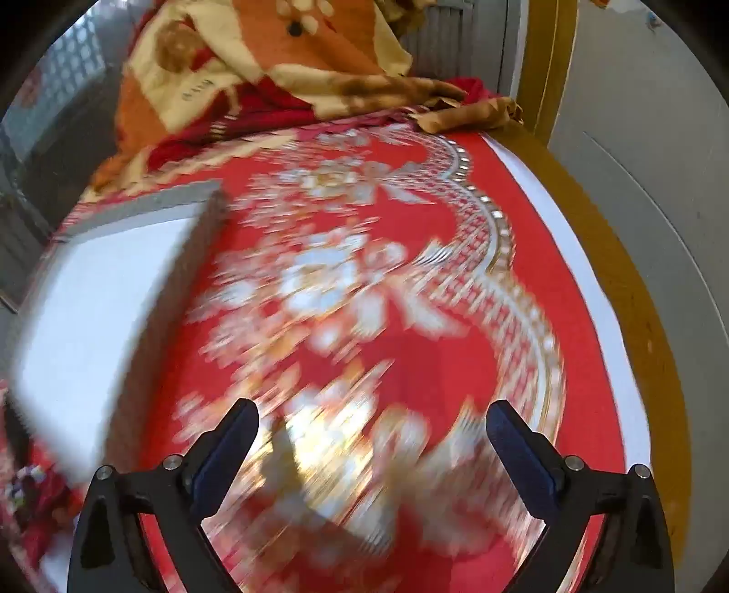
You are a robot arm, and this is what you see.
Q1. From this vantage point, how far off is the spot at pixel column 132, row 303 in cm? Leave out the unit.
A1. 16.3

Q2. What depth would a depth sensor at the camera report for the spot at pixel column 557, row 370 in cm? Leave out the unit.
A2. 12.9

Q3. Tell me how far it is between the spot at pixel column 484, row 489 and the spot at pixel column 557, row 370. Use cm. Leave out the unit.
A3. 7.6

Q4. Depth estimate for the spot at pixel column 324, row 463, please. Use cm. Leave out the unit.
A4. 11.6

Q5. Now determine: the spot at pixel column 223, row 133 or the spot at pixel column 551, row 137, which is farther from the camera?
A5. spot at pixel column 551, row 137

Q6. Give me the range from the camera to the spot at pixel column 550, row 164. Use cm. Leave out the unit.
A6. 22.9

